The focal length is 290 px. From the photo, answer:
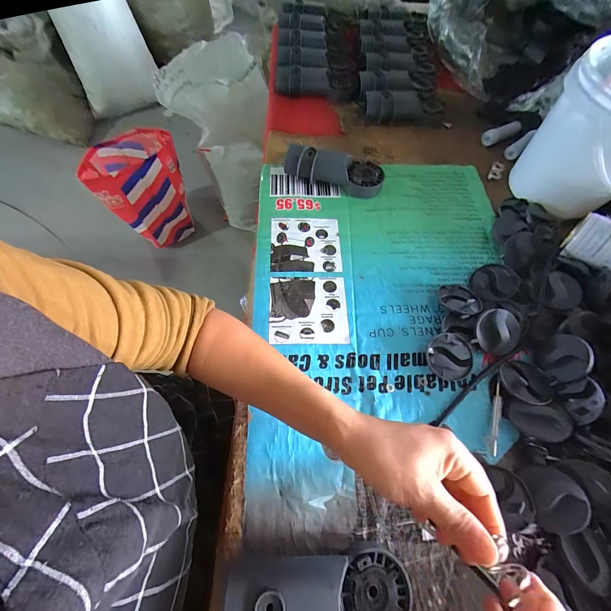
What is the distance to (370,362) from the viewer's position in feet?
1.207

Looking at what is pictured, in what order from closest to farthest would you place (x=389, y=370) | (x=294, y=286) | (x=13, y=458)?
(x=13, y=458), (x=389, y=370), (x=294, y=286)

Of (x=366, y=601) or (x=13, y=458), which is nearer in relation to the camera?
(x=13, y=458)

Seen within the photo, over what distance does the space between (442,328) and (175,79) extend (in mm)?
1138

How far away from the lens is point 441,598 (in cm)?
27.4

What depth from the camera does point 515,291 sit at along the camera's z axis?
0.390m

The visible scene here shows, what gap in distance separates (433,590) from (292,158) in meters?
0.572

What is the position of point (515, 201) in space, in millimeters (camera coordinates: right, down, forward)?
(341, -169, 473)

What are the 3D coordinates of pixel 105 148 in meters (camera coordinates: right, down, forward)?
(-0.747, -0.589, 1.091)

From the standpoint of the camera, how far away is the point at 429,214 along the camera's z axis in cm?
48.0

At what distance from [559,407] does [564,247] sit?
0.228 meters

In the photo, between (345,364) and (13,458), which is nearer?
(13,458)

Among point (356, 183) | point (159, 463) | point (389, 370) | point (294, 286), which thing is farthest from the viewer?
point (356, 183)

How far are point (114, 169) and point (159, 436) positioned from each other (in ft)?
3.913

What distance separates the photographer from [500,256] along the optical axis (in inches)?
17.32

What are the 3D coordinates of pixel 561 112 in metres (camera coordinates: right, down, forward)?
(0.356, -0.269, 0.405)

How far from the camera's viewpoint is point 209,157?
1.145m

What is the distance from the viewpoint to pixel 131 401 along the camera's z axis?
20.8 centimetres

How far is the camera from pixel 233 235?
4.429ft

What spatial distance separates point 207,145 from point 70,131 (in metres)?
0.908

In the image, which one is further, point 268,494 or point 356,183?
point 356,183

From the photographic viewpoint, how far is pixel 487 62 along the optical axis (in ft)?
2.116

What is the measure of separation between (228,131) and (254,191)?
232 millimetres
